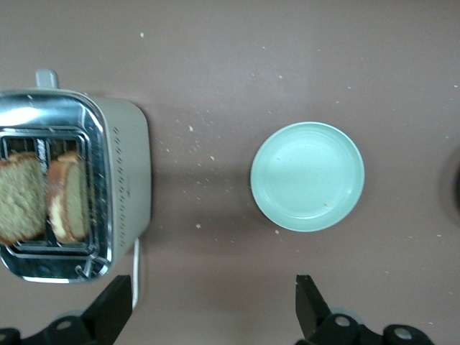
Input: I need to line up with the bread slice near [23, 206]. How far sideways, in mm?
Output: left: 246mm
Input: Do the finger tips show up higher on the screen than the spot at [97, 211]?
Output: no
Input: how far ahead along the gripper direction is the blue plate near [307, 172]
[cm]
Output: approximately 35.0cm
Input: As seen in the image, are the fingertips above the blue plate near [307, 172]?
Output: no
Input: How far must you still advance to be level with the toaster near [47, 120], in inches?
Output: approximately 6.6in
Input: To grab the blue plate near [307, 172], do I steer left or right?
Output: right
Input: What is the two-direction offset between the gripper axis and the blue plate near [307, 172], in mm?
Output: right: 147mm and up: 38mm
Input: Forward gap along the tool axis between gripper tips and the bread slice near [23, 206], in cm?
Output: approximately 17.5cm
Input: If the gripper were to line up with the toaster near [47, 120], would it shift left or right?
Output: left
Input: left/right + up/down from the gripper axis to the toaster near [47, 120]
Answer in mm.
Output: left: 207mm and up: 113mm
